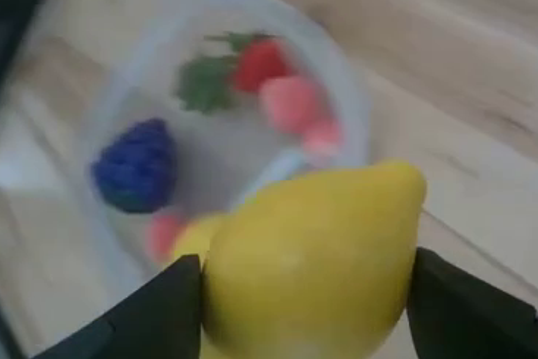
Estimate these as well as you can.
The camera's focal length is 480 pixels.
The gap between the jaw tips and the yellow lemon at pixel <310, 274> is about 2.2cm.
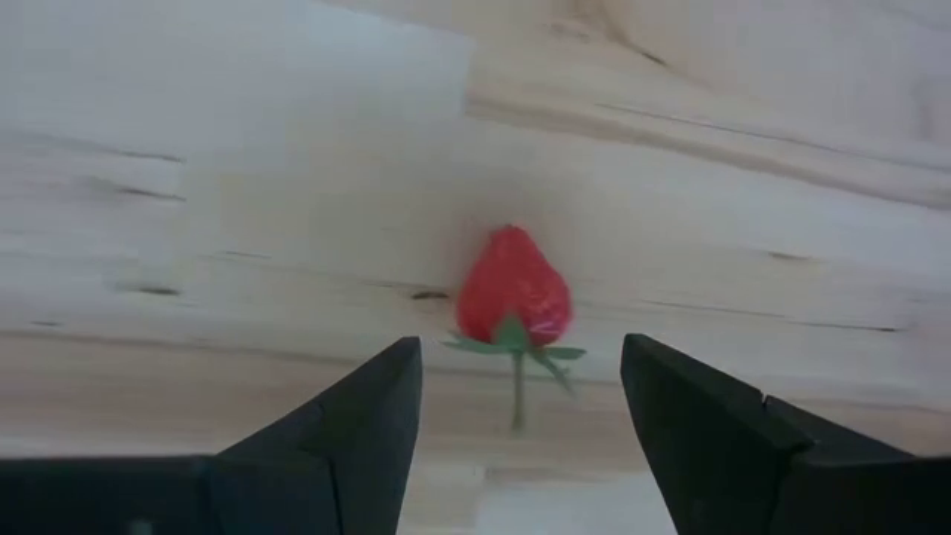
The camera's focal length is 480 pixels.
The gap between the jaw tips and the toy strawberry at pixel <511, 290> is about 1.8cm.
